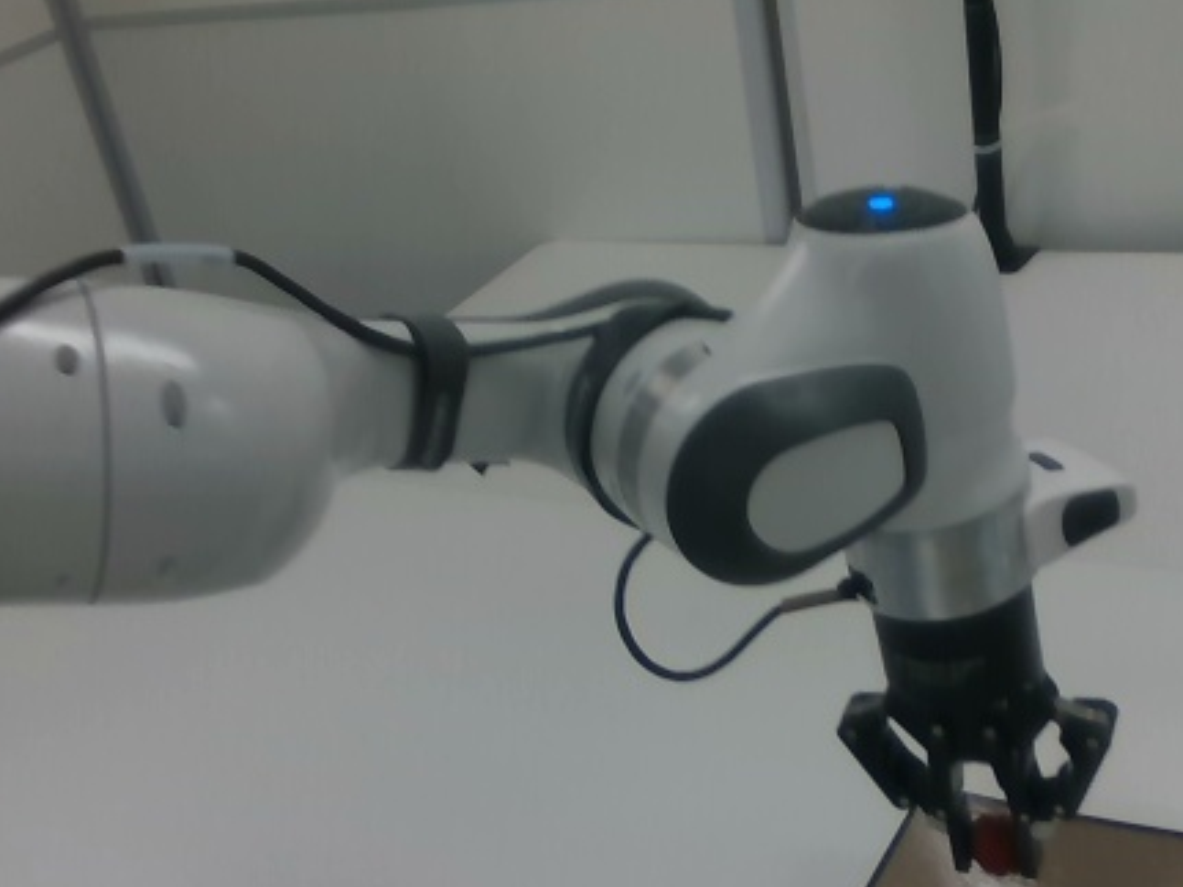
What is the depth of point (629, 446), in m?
0.671
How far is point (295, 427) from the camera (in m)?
0.558
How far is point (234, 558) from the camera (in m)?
0.558
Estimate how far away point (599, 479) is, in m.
0.709
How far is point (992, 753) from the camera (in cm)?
79.8
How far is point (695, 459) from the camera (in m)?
0.639
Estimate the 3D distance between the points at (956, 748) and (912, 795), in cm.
4.2
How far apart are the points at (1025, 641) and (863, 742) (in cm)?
11.0
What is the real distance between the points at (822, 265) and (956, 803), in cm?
31.4
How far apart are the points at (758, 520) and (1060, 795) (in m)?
0.255
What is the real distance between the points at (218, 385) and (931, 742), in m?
0.407
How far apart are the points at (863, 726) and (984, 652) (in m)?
0.100
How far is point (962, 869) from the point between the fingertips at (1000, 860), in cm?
2.1
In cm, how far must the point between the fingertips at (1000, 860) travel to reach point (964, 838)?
2.4
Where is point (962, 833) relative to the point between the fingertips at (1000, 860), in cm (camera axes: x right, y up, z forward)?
-2.2, 1.6, -1.1
